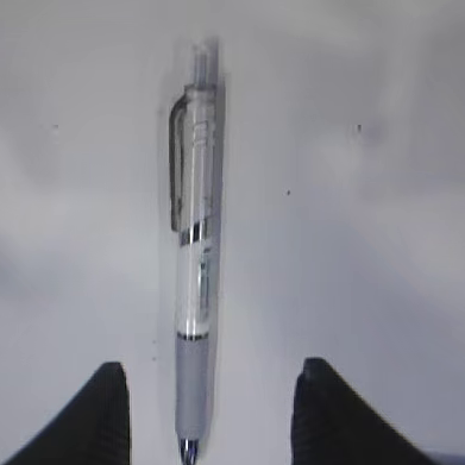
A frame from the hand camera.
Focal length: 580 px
**Compute the distance from the fingertips to the grey-and-white click pen located at column 195, row 259. [centimetres] Reply in plain English.**
The separation between the fingertips and the grey-and-white click pen located at column 195, row 259 measures 8.7 centimetres.

